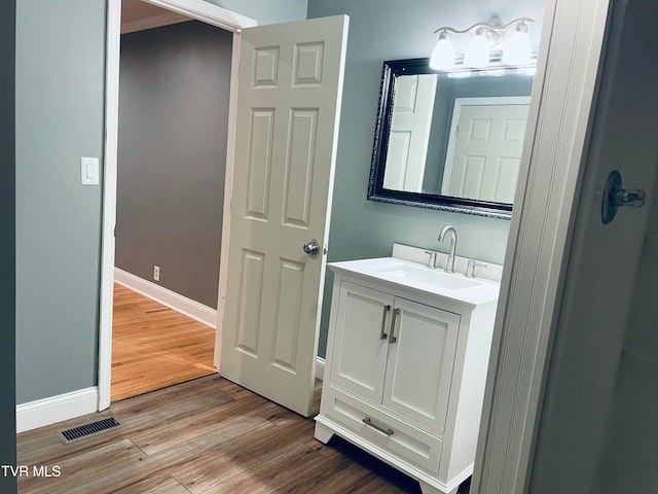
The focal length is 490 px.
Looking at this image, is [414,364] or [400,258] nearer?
[414,364]

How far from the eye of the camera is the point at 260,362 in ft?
9.05

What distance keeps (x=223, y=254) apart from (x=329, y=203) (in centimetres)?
89

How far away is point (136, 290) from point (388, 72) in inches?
123

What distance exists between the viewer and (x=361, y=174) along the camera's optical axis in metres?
2.81

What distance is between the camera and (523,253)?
83 centimetres

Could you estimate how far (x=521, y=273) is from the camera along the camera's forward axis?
2.75 ft

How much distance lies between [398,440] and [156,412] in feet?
4.10

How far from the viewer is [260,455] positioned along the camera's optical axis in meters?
2.21

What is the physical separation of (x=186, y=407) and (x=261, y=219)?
1.07 metres

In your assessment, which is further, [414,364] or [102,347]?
[102,347]

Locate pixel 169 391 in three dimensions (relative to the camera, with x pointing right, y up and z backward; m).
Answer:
(-0.89, -0.81, -2.73)

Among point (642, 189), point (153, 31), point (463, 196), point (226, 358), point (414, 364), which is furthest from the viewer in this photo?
point (153, 31)

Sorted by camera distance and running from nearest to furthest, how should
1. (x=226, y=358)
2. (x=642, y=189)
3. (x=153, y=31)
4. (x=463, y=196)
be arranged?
(x=642, y=189) < (x=463, y=196) < (x=226, y=358) < (x=153, y=31)

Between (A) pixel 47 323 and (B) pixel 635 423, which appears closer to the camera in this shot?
(B) pixel 635 423

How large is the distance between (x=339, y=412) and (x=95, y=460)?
1.07 m

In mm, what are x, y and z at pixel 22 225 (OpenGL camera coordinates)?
(-1303, 90, -2078)

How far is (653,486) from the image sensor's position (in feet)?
3.75

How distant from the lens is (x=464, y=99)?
233cm

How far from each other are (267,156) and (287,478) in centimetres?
156

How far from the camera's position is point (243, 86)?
2.70m

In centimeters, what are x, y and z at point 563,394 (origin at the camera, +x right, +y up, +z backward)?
(45, -28, -93)

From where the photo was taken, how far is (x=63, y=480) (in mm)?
1923
